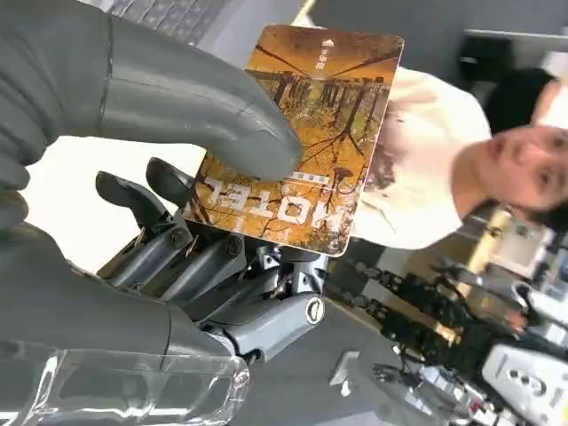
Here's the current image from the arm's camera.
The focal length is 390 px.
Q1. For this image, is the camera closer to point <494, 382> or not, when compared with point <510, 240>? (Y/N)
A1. Y

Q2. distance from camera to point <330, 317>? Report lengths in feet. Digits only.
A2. 9.1

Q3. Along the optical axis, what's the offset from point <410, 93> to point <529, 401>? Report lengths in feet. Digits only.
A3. 2.1

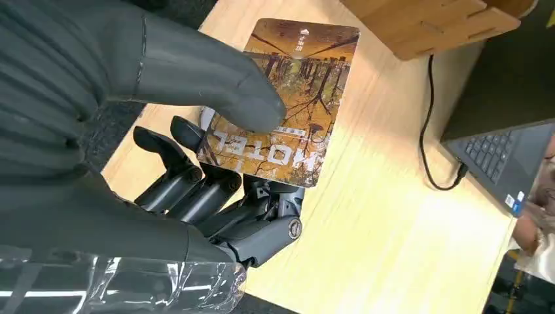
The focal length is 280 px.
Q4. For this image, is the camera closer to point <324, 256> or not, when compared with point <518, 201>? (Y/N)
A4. Y

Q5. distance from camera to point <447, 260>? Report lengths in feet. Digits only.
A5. 1.4

